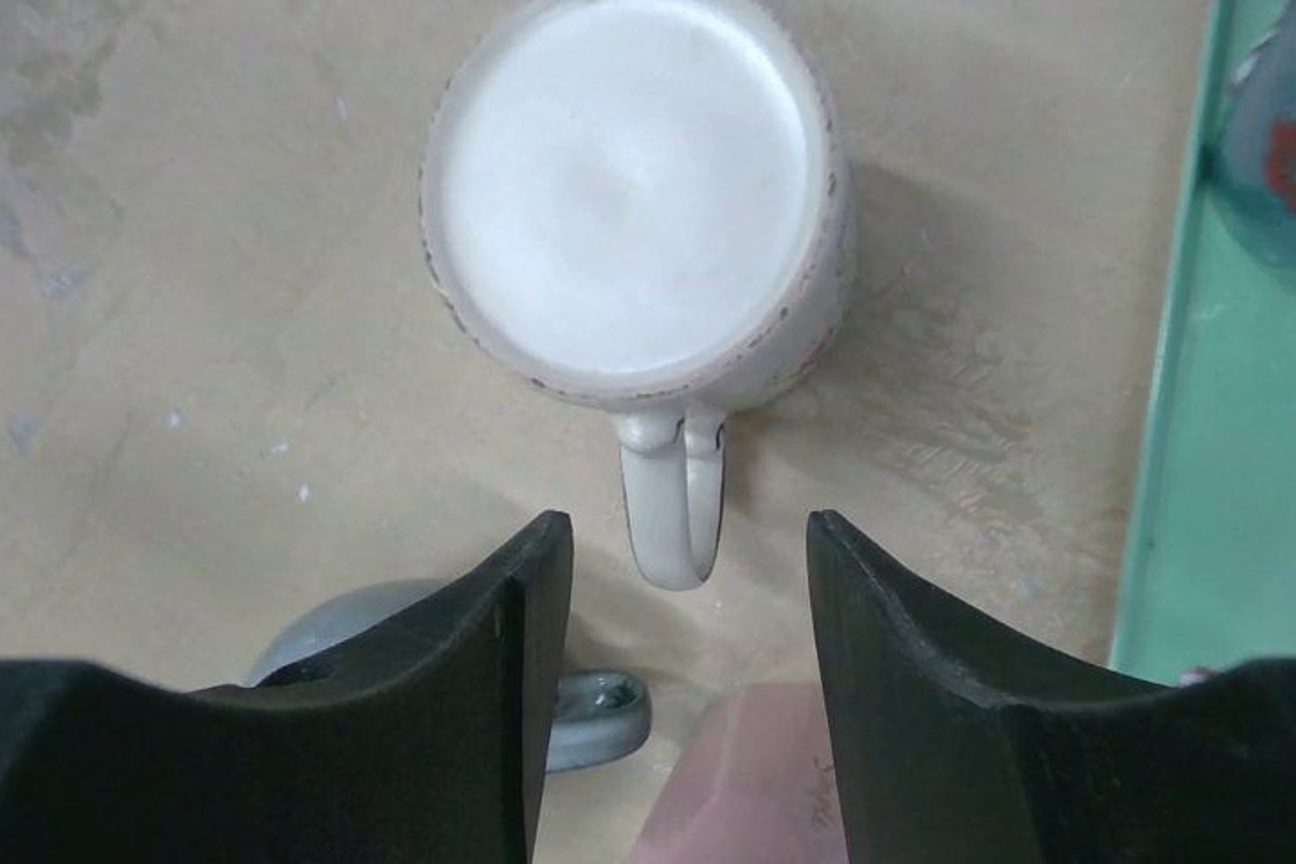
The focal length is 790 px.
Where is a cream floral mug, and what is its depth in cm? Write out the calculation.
Location: (639, 200)
Endpoints: (510, 368), (835, 131)
Apparent size = sqrt((835 - 510)**2 + (368 - 131)**2) = 402 px
Real size ~ 8.8 cm
Distance from the camera = focal length * real size / apparent size = 790 * 8.8 / 402 = 17.3 cm
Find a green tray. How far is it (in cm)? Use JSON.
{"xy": [1253, 596], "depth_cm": 24.2}
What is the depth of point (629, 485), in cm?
19.5
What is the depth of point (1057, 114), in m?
0.25
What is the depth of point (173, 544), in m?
0.34
